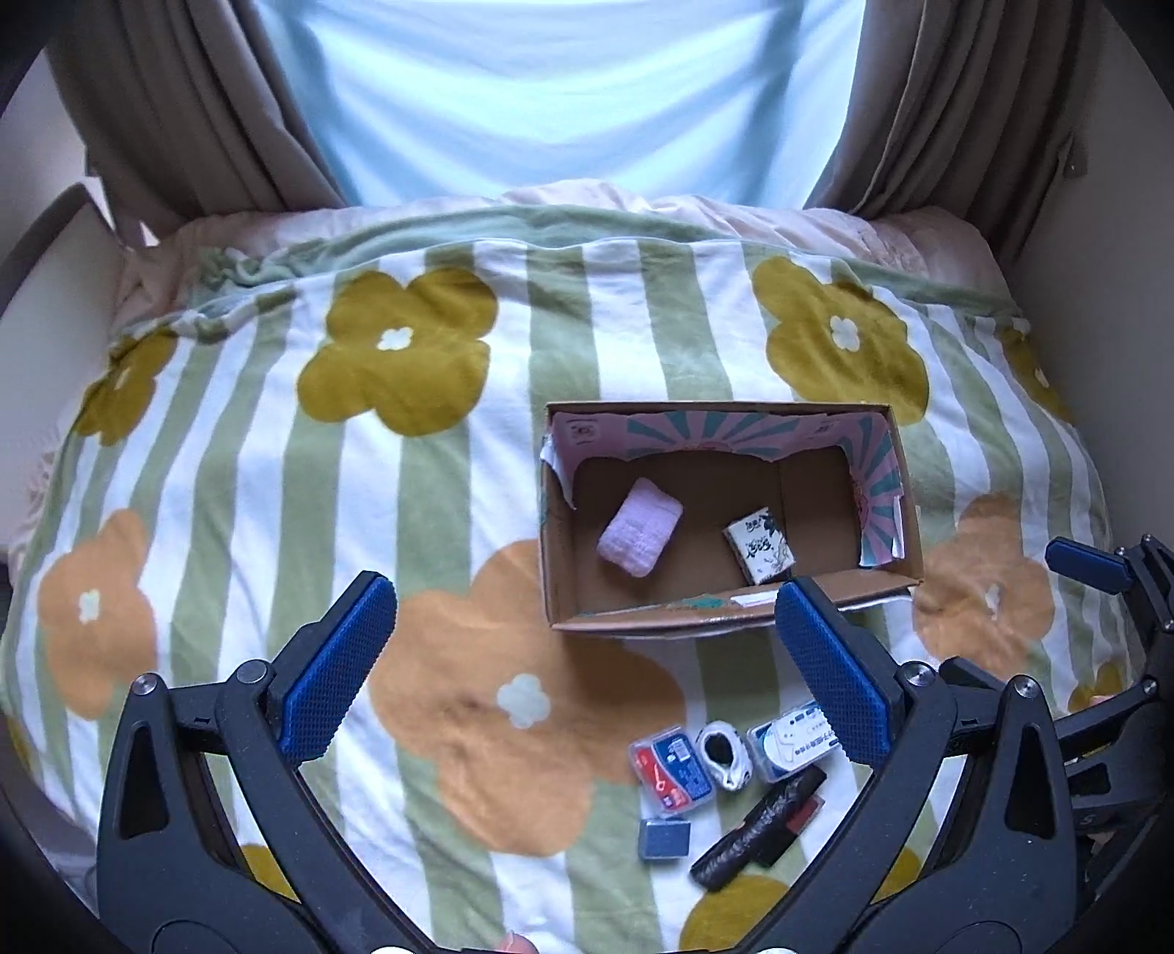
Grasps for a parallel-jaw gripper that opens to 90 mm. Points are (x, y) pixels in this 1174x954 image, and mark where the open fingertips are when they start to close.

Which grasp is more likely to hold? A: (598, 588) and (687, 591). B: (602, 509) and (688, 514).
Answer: B

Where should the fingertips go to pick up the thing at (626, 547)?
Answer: [[605, 512], [671, 552]]

